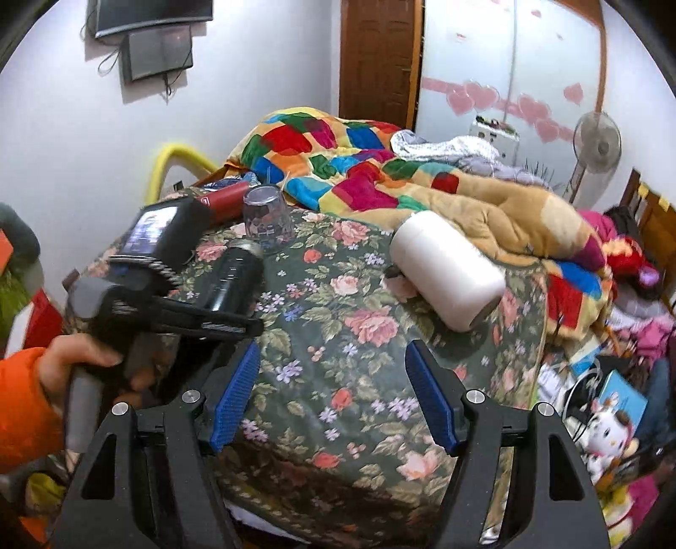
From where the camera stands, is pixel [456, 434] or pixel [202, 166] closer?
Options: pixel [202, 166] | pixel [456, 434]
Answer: pixel [456, 434]
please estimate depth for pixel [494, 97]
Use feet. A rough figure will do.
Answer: 4 feet.
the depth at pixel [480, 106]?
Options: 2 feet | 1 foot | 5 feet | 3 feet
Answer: 5 feet
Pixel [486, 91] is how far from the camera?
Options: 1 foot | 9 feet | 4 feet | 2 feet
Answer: 4 feet
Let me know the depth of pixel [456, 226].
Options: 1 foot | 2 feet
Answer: 2 feet
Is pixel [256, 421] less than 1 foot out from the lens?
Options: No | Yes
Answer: Yes
